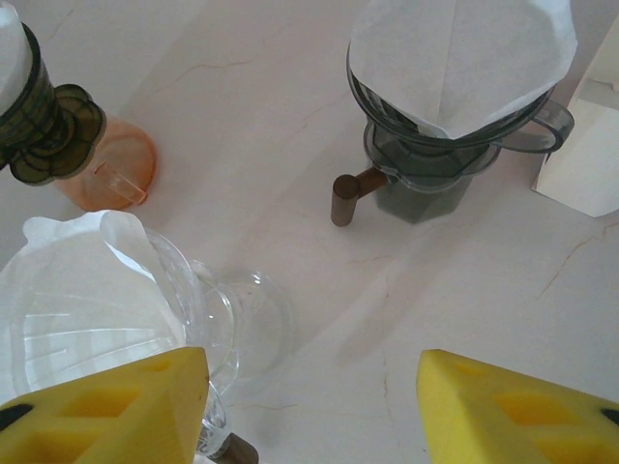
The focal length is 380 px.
Along the depth axis, point (301,211) lies beyond point (596,407) by three hundred five millimetres.
The depth at point (277,376) is three hundred thirty-four millimetres.
Going straight from point (596,407) to point (191,311) covers one hundred forty-seven millimetres.
Relative to the camera, point (391,121) sits at a depth of one hundred ninety-two millimetres.
From the viewpoint of this photo, point (316,282) is three hundred forty-nine millimetres away.
